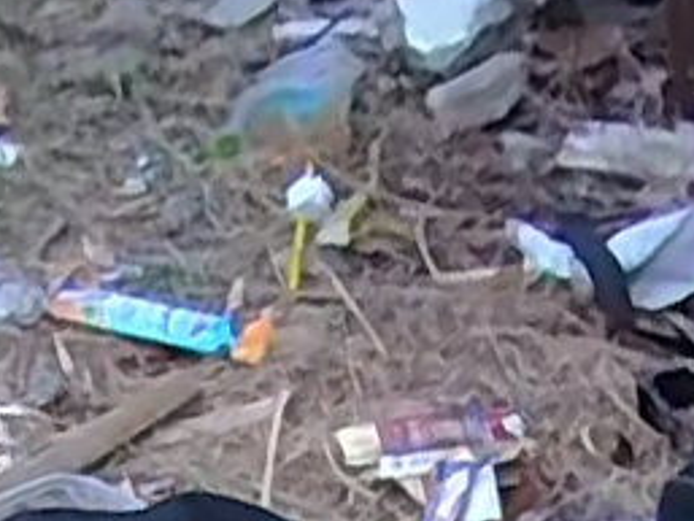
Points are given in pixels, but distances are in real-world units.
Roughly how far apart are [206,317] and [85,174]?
0.282m

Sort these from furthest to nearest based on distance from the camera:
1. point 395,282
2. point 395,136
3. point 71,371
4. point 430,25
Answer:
point 430,25
point 395,136
point 395,282
point 71,371

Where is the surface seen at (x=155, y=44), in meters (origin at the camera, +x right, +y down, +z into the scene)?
(-0.171, -0.193, 1.358)

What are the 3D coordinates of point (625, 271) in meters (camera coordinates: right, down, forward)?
(0.180, 0.008, 1.021)

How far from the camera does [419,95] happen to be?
128.3 centimetres

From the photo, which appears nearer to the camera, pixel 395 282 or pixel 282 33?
pixel 395 282

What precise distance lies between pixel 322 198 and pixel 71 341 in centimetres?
24.0

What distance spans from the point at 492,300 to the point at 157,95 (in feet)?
1.396

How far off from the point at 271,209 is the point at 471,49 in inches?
13.65

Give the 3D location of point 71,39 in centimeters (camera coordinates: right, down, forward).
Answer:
(-25.3, -20.5, 139.2)

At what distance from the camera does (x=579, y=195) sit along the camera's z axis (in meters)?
1.150

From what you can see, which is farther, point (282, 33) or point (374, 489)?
point (282, 33)

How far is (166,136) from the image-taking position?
3.962ft

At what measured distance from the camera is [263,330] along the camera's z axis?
0.910 m

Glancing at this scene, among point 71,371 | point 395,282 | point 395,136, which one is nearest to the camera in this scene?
point 71,371

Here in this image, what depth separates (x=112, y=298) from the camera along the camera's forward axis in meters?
0.936

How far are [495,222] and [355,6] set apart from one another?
1.328ft

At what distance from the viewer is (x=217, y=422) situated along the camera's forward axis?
32.71 inches

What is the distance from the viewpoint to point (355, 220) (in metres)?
1.036

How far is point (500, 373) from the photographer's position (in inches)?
35.26

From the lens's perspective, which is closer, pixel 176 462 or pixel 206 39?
pixel 176 462

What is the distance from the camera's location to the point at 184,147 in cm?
116.7

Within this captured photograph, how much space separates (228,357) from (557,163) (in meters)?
0.408
